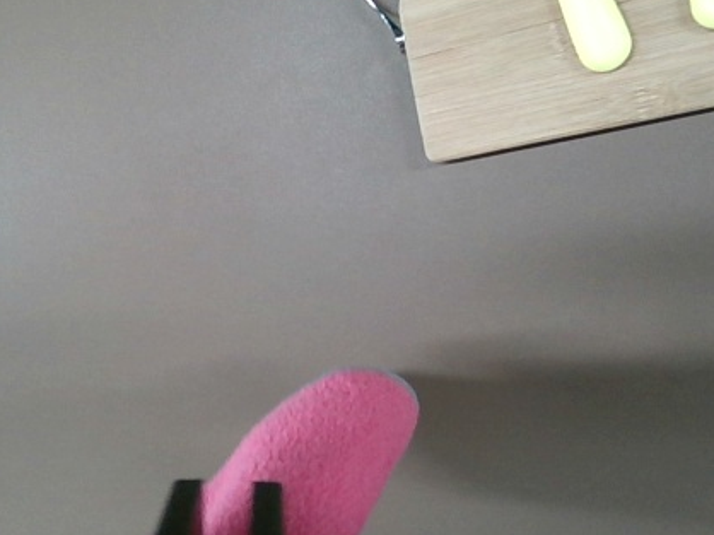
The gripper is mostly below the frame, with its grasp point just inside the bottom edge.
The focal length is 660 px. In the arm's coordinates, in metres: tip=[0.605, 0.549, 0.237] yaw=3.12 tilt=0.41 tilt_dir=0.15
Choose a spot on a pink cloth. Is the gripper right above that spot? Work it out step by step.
Pink cloth: pixel (333, 441)
Going straight down, the gripper lands at: (228, 522)
Gap right in the image ≈ 0.019 m
Gap up in the image ≈ 0.012 m
Image right, in the arm's axes = (cos(yaw), sin(yaw)) = (cos(3.12), sin(3.12)) = (-1.000, 0.022)
Image up, in the arm's axes = (-sin(yaw), cos(yaw)) = (-0.022, -1.000)
Move = gap right × image right + gap up × image up = 0.019 × (-1.000, 0.022) + 0.012 × (-0.022, -1.000) = (-0.019, -0.012) m
Target = tip + move = (0.605, 0.549) + (-0.019, -0.012) = (0.586, 0.537) m
Length of the move = √((-0.019)² + (-0.012)²) = 0.022 m
Lined up (within 0.02 m)? 0.022 ≥ 0.02, so no
